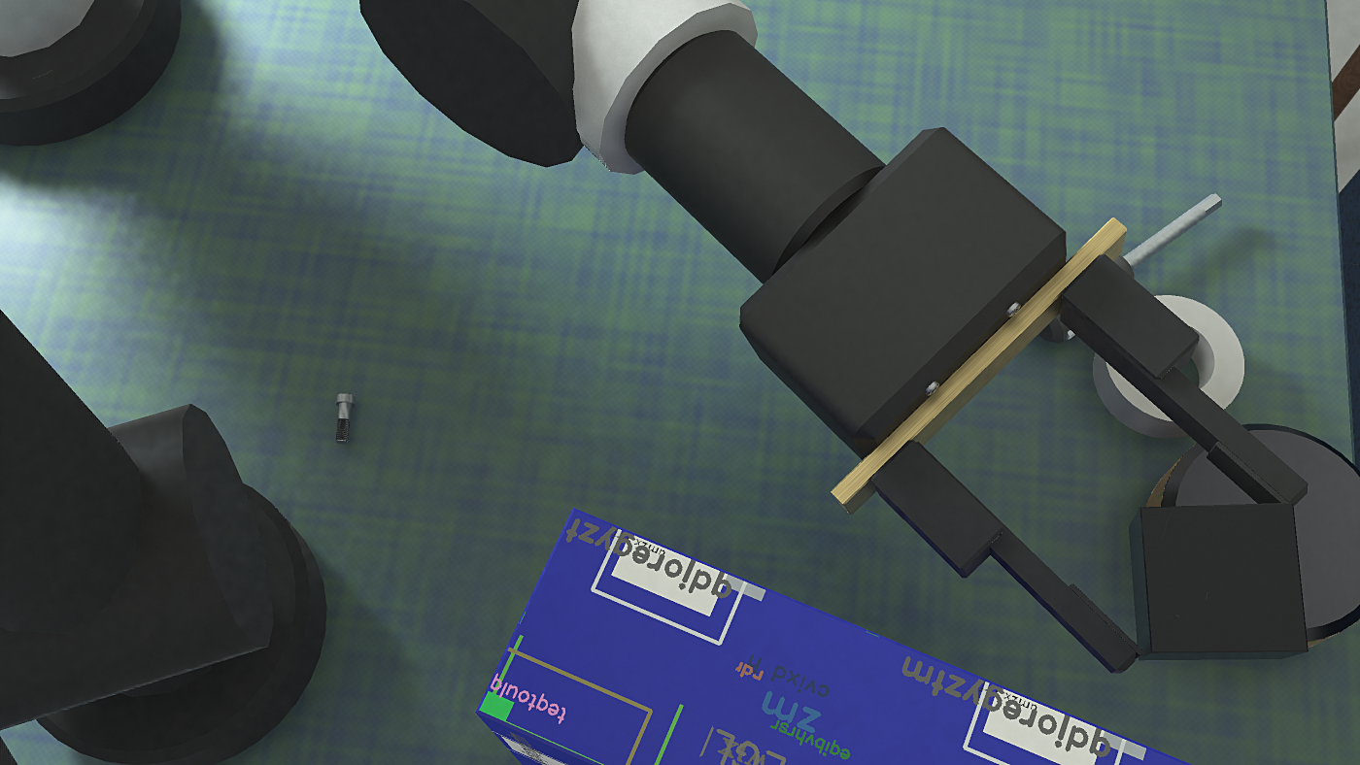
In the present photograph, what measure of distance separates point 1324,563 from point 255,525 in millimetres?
391

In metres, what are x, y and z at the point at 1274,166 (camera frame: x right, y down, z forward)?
(0.262, -0.095, 0.628)

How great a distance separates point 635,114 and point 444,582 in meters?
0.207

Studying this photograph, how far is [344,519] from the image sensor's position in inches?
22.51

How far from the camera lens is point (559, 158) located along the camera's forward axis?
0.510 meters

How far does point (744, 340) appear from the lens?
60.0 centimetres

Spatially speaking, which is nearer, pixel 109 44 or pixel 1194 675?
pixel 1194 675

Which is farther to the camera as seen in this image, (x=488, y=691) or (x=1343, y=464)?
(x=1343, y=464)

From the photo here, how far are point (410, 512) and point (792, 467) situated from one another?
0.508ft

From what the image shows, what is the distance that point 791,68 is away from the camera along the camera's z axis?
2.132 ft

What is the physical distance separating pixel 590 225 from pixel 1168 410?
276 mm

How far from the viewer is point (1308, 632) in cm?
51.7

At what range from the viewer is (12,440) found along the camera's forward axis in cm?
36.0

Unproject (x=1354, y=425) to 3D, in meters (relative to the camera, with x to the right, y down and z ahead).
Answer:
(0.604, 0.039, 1.277)

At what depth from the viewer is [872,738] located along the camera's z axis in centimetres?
34.2

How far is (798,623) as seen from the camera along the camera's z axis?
1.157 ft

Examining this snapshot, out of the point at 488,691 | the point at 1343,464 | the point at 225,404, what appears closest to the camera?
the point at 488,691

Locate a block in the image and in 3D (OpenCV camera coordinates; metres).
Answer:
[1217,582], at (0.149, 0.056, 0.395)
